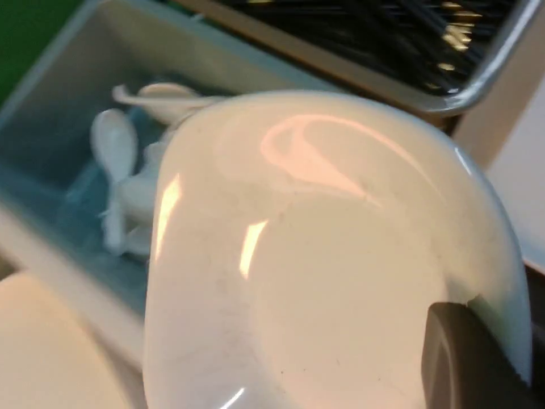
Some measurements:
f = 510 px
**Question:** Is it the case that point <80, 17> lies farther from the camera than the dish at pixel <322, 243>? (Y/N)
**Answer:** Y

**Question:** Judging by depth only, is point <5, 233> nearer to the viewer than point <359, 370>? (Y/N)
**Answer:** N

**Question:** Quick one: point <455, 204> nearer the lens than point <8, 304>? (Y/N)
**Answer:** Y

